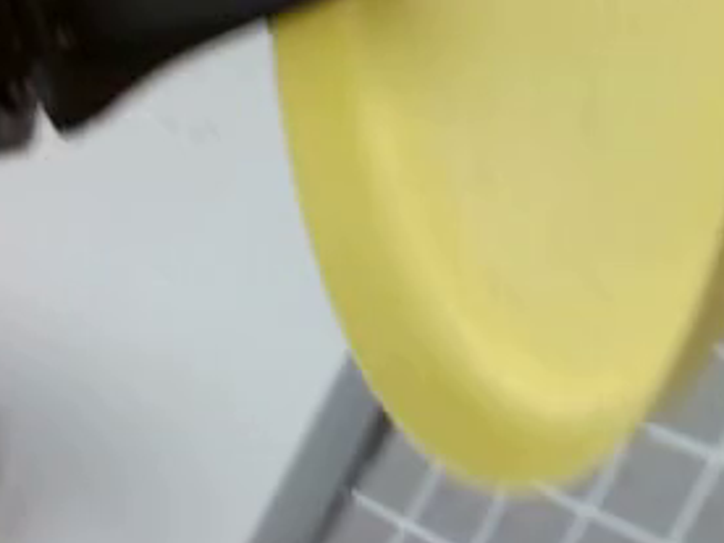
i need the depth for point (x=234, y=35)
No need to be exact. 36 cm
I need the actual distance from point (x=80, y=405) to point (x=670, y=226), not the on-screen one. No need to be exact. 68 cm
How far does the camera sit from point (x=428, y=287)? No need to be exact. 37 cm
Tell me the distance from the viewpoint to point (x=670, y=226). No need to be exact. 29 cm
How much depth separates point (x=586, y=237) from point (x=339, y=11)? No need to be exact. 7 cm
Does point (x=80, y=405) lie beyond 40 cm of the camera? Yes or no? yes
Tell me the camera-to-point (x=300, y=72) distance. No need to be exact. 39 cm
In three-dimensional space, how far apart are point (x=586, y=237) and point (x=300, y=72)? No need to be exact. 11 cm
